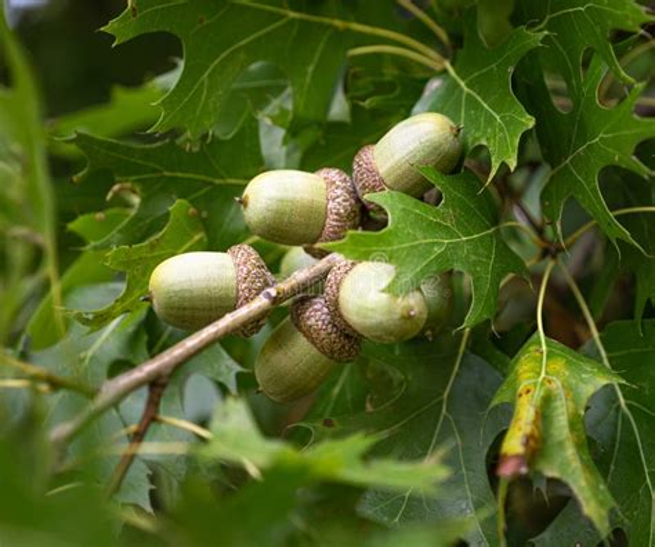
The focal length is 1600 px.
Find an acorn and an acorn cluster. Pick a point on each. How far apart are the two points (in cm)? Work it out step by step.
Acorn: pixel (207, 286), depth ≈ 33.4 cm
Acorn cluster: pixel (346, 282), depth ≈ 32.8 cm
Offset across the image ≈ 2.9 cm
Depth offset = 33.4 − 32.8 = 0.6 cm
Distance = √(offset across the image² + depth offset²) = √(2.9² + 0.6²) = 3.0 cm
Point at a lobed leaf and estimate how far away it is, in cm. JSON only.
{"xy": [441, 241], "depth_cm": 33.4}
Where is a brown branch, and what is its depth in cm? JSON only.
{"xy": [188, 350], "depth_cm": 30.4}
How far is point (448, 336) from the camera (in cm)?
37.3
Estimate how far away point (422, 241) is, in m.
0.329
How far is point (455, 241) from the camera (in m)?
0.338
